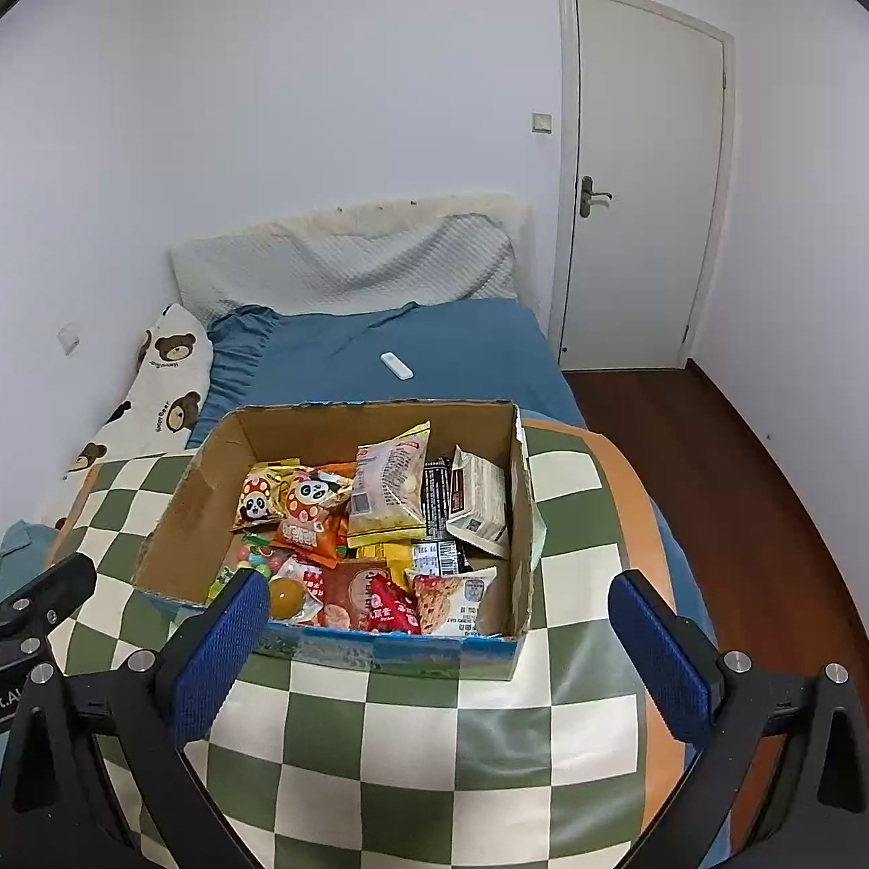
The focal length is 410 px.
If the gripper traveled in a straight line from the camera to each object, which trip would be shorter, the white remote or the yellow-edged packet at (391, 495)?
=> the yellow-edged packet
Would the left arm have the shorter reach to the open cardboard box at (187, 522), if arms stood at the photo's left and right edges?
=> yes
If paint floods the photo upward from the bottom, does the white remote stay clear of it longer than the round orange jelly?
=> yes
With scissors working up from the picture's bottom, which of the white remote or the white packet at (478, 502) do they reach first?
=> the white packet
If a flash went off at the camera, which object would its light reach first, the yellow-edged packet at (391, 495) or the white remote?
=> the yellow-edged packet
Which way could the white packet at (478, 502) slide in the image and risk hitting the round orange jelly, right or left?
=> left
